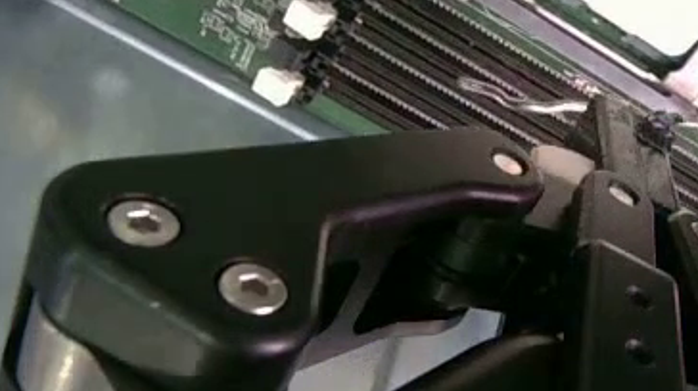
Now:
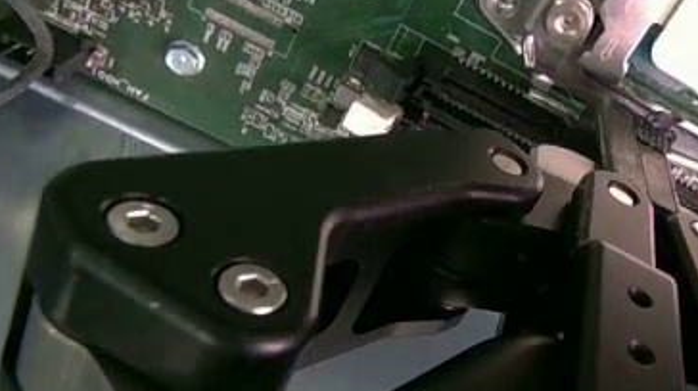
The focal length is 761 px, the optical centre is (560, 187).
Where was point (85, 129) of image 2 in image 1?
[62, 22]
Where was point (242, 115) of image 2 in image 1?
[201, 18]
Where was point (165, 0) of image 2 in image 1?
out of view
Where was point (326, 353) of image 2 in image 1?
on the gripper
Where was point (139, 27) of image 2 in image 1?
out of view
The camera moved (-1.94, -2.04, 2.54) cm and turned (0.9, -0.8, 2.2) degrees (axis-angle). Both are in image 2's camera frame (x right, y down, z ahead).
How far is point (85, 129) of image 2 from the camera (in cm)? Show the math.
Same point in image 1: (62, 22)
Lens distortion: too large to triangulate
Depth ≈ 15.7 cm
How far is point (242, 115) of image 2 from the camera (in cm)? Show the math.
Same point in image 1: (201, 18)
Lens distortion: small
Corrected for the turn = (201, 18) rotated by (-0.9, 0.8, -2.2) degrees = (209, 45)
Shift in y = 45 - 115 = -70 px
Pixels from centre = 45 - 187 = -142 px
Depth = (focal length × move down - pixels from centre × move ahead) / shift = (761 × (-2.04) - (-142) × 2.54) / (-70) = (-1552.44 - (-360.68)) / (-70) = -1191.76 / (-70) = 17.0 cm
